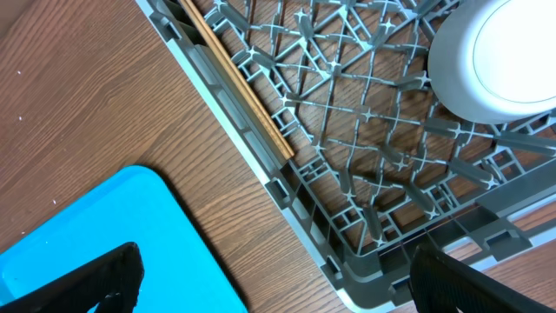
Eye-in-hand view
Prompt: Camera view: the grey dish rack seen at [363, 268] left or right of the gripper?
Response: right

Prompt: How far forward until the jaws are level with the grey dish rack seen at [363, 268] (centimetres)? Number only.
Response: 16.6

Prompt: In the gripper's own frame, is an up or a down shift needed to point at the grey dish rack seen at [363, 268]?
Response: down

